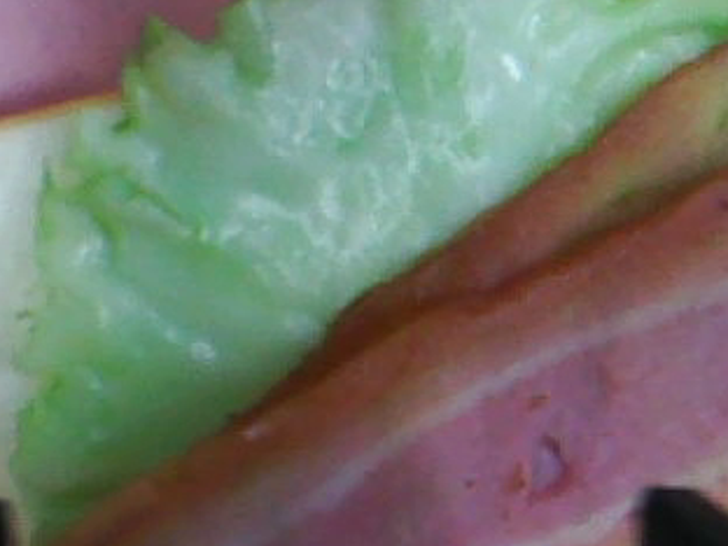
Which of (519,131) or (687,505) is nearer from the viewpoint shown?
(687,505)

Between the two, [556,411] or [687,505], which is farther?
[556,411]

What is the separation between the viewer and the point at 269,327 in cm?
13.1

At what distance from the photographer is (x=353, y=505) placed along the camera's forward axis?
0.419 ft

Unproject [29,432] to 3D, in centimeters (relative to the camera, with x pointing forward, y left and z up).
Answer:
(12.8, 3.8, -1.8)

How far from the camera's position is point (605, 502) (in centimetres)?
13.9

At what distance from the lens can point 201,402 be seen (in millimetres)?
130

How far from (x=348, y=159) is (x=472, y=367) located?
2.8 cm

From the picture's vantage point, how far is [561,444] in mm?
136

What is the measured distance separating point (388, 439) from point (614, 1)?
59 mm

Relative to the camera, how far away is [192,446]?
0.127 m

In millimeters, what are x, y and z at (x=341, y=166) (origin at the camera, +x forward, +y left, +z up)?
(131, 3, 12)

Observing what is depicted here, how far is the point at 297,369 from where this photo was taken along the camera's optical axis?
0.433 feet

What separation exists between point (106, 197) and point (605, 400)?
0.205 ft

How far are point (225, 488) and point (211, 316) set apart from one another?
19 millimetres

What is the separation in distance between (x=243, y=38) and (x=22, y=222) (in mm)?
32

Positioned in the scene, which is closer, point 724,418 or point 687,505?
point 687,505

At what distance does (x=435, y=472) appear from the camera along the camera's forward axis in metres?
0.131

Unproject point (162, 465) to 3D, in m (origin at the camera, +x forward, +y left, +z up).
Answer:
(0.127, 0.022, -0.021)

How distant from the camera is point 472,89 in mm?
135

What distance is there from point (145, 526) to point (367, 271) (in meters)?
0.038
